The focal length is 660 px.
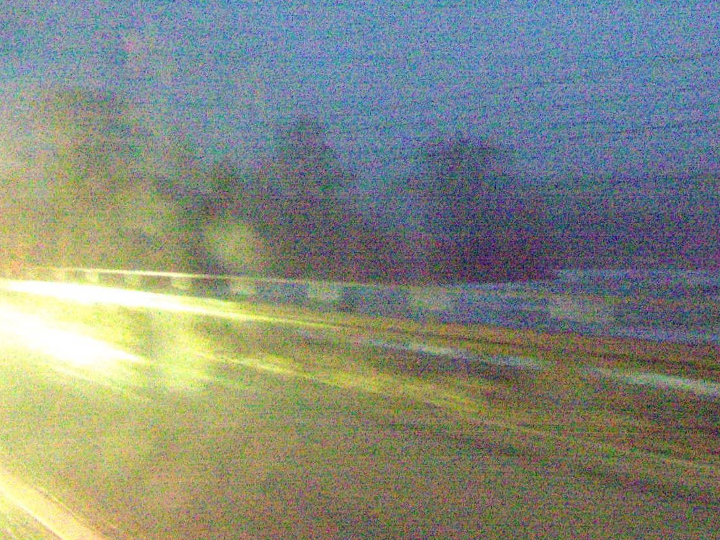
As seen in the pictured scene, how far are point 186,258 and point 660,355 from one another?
59.7m

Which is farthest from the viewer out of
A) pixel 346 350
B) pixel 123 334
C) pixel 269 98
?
pixel 346 350

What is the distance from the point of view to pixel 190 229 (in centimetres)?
7673

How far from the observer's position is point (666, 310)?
1523 inches

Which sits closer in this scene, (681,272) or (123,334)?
(681,272)

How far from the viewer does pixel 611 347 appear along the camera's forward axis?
21.8m

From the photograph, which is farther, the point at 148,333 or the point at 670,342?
the point at 670,342

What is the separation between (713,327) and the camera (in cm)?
2558

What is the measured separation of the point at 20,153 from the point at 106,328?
260 feet

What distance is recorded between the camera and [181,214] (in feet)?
249

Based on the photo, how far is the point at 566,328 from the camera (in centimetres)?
2603

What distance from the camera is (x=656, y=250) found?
272 inches

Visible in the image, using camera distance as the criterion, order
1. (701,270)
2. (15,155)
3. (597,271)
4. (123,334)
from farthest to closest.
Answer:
(15,155) > (123,334) > (597,271) > (701,270)

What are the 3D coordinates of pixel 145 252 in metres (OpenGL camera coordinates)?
(-22.36, 1.85, -73.80)

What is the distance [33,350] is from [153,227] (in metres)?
67.5

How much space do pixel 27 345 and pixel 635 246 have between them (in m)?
9.70

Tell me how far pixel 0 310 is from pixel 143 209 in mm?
55387

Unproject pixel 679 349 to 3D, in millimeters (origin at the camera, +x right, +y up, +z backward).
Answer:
(10319, -2521, -20322)

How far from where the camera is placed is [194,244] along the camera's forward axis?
75.7m

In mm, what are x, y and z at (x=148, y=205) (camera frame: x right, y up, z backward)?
(-21875, 6715, -73004)

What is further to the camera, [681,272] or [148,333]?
[148,333]

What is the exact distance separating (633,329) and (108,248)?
58765 millimetres

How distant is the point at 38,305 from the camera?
783 inches
